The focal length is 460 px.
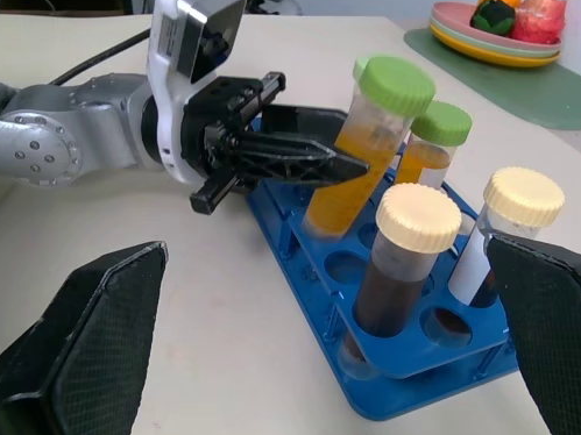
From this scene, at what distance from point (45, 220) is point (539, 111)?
1.866 feet

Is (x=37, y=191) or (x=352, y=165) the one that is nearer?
(x=352, y=165)

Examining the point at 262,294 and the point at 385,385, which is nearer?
the point at 385,385

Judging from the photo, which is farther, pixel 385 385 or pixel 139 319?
pixel 385 385

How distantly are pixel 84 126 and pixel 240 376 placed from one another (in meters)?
0.178

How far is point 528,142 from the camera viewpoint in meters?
0.509

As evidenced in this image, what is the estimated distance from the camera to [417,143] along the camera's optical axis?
26.2cm

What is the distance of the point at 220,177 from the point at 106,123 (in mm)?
87

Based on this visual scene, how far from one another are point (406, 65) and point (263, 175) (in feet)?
0.310

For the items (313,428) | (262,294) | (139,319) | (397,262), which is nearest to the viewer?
(139,319)

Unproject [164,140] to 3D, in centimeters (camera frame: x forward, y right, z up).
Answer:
(26.7, -7.3, 4.5)

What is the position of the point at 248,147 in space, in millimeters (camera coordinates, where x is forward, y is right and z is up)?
(251, -23, 38)

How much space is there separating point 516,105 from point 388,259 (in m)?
0.486

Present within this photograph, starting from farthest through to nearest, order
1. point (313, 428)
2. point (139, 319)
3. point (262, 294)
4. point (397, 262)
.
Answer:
point (262, 294), point (313, 428), point (397, 262), point (139, 319)

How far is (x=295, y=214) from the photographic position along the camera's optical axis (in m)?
0.287

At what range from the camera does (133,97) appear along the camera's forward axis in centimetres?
28.1

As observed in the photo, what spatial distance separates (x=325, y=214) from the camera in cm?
26.3

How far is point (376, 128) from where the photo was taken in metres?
0.232

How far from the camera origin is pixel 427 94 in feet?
0.728

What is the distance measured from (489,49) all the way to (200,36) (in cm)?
53.9

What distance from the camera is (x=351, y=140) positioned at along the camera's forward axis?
242 millimetres

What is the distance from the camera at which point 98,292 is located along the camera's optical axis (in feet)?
0.232

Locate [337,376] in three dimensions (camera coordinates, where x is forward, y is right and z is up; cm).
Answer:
(25.4, 2.6, -8.9)
